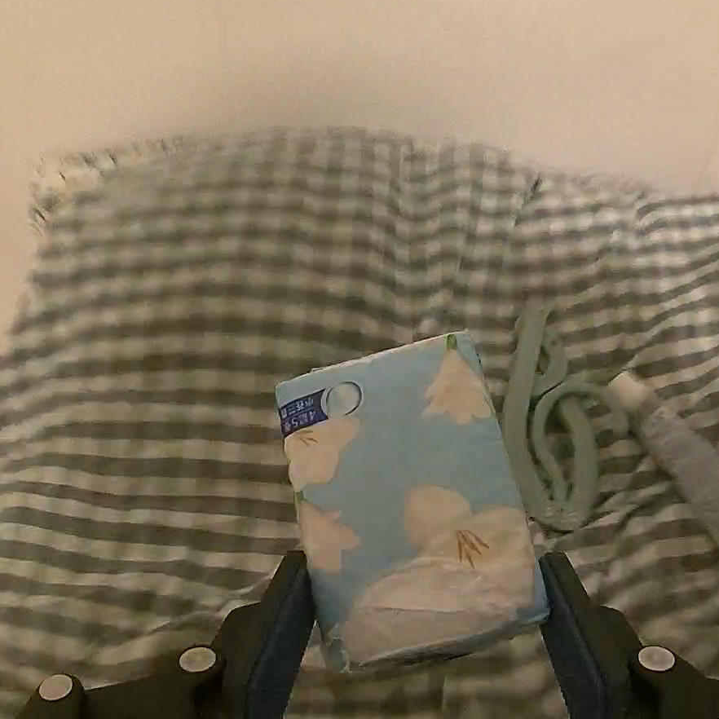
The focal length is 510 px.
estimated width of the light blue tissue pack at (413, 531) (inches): 2.0
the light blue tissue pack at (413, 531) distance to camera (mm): 107
